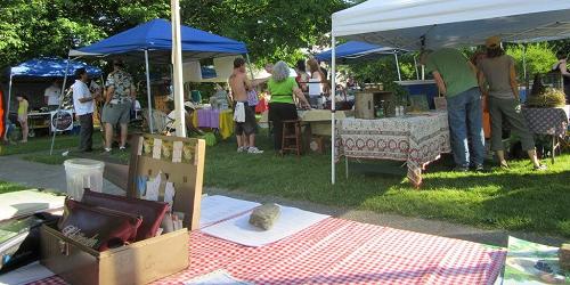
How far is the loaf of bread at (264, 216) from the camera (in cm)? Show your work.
Edges: (250, 214), (279, 214)
Actual size ≈ 16.7 cm
Apparent size = 279 − 250 = 29 px
Focal length ≈ 510 px
Distance = focal length × actual size ÷ apparent size = 510 × 16.7 ÷ 29 = 293.7 cm
